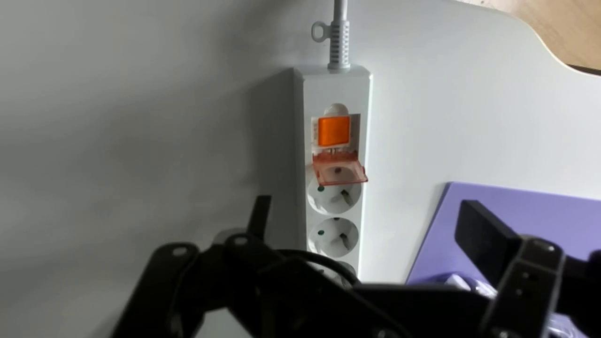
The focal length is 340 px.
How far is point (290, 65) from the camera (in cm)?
25.4
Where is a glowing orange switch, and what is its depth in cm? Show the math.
Position in the image: (332, 126)
Endpoints: (318, 131), (349, 131)
Size in pixels = 349 − 318 = 31 px
True size ≈ 2.2 cm
Depth = focal length × true size ÷ size in pixels = 340 × 2.2 ÷ 31 = 24.1 cm
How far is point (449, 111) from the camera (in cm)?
28.8
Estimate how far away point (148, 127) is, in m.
0.260
